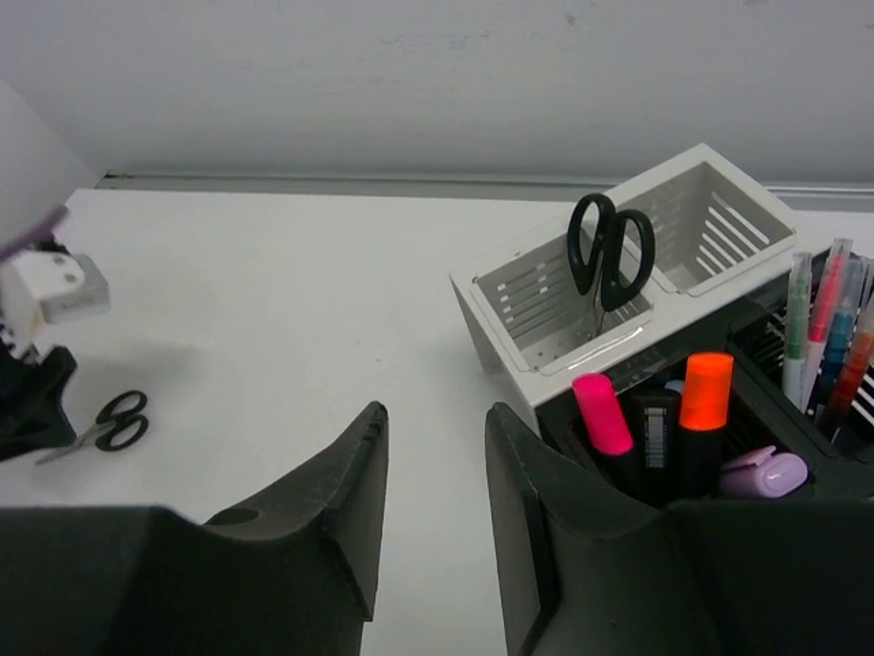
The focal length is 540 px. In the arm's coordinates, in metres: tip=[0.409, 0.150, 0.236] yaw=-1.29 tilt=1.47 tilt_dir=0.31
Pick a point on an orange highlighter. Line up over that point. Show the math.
Orange highlighter: at (708, 369)
Where the gripper would land: (533, 587)
Error right in the image ≈ 0.099 m
Error up in the image ≈ 0.056 m
Image right, in the arm's axes = (cos(yaw), sin(yaw)) = (cos(-1.29), sin(-1.29)) = (0.277, -0.961)
Image up, in the arm's axes = (-sin(yaw), cos(yaw)) = (0.961, 0.277)
Move = error right · image right + error up · image up = 0.099 · (0.277, -0.961) + 0.056 · (0.961, 0.277) = (0.081, -0.080) m
Target = tip + move = (0.409, 0.150) + (0.081, -0.080) = (0.490, 0.070) m
Length of the move = √(0.081² + (-0.080)²) = 0.114 m
Lined up before moving (within 0.02 m)? 0.114 ≥ 0.02, so no
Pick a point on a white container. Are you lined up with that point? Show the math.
White container: at (727, 238)
Where the gripper would land: (533, 587)
Error right in the image ≈ 0.155 m
Error up in the image ≈ 0.185 m
Image right, in the arm's axes = (cos(yaw), sin(yaw)) = (cos(-1.29), sin(-1.29)) = (0.277, -0.961)
Image up, in the arm's axes = (-sin(yaw), cos(yaw)) = (0.961, 0.277)
Move = error right · image right + error up · image up = 0.155 · (0.277, -0.961) + 0.185 · (0.961, 0.277) = (0.221, -0.098) m
Target = tip + move = (0.409, 0.150) + (0.221, -0.098) = (0.630, 0.052) m
Length of the move = √(0.221² + (-0.098)²) = 0.242 m
Lined up (within 0.02 m)? 0.242 ≥ 0.02, so no
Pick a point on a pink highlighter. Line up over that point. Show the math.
Pink highlighter: at (608, 431)
Where the gripper would land: (533, 587)
Error right in the image ≈ 0.053 m
Error up in the image ≈ 0.036 m
Image right, in the arm's axes = (cos(yaw), sin(yaw)) = (cos(-1.29), sin(-1.29)) = (0.277, -0.961)
Image up, in the arm's axes = (-sin(yaw), cos(yaw)) = (0.961, 0.277)
Move = error right · image right + error up · image up = 0.053 · (0.277, -0.961) + 0.036 · (0.961, 0.277) = (0.049, -0.041) m
Target = tip + move = (0.409, 0.150) + (0.049, -0.041) = (0.458, 0.109) m
Length of the move = √(0.049² + (-0.041)²) = 0.064 m
Lined up before moving (within 0.02 m)? 0.064 ≥ 0.02, so no
